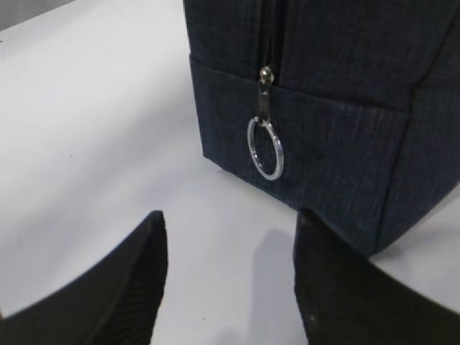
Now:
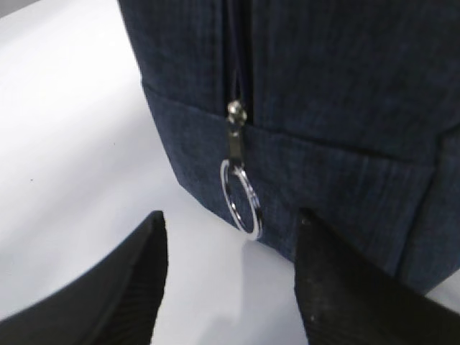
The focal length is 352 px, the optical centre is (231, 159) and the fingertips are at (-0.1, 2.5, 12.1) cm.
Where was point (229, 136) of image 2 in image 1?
[259, 95]
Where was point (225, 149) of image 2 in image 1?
[254, 108]
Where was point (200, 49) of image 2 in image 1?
[242, 27]
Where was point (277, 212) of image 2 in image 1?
[290, 164]
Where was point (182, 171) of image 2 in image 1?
[212, 136]
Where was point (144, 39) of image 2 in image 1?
[199, 20]
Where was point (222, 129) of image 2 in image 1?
[253, 91]
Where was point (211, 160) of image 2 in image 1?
[240, 122]
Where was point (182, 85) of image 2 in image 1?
[224, 56]
